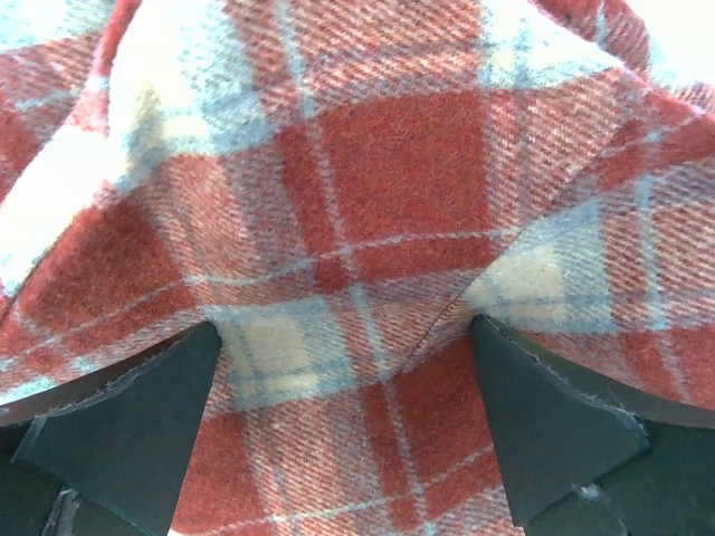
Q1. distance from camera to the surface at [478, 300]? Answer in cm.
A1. 13.9 centimeters

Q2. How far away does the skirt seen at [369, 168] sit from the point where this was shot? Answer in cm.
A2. 12.6 centimeters

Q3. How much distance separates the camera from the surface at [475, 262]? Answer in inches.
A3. 5.2 inches

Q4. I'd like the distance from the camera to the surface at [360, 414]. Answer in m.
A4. 0.156 meters

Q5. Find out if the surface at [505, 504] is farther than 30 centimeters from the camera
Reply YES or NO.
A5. NO

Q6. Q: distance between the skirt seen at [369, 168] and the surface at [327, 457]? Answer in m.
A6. 0.102 meters

